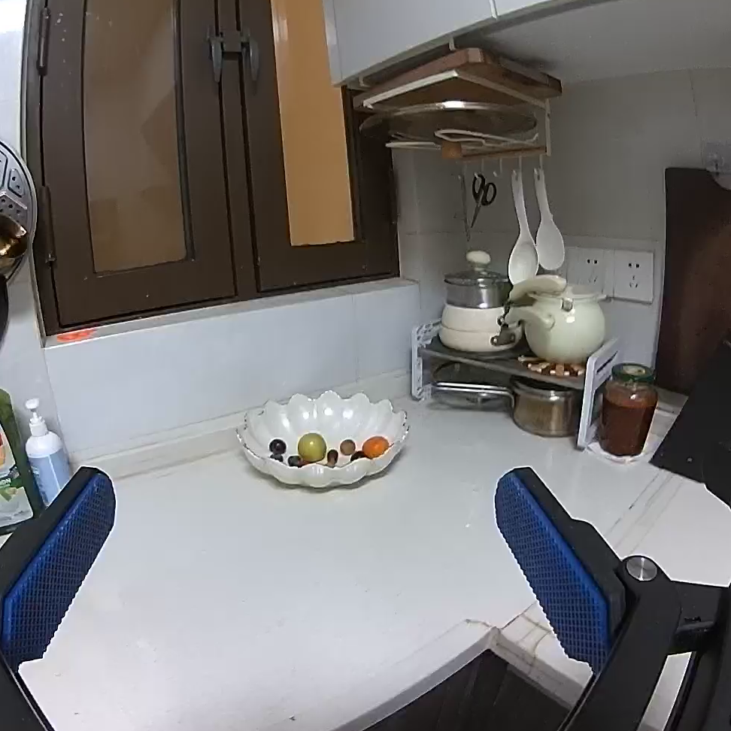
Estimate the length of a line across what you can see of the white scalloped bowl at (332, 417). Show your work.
Physical size ≈ 27.5 cm
Edge pixels: (242, 448), (407, 431)
Apparent size = √((407 - 242)² + (448 - 431)²) = 166 px
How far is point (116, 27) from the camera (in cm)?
66.8
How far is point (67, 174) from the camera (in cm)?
68.4
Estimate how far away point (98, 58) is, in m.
0.668
